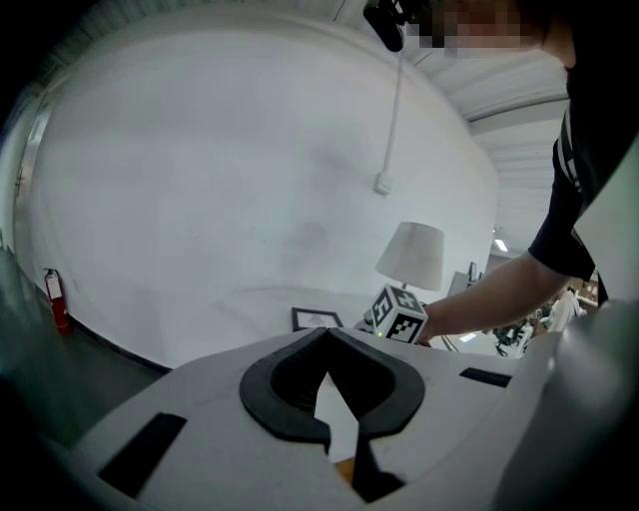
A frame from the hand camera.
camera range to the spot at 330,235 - 675 millimetres
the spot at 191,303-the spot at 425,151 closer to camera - the spot at 191,303
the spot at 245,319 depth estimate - 348 millimetres
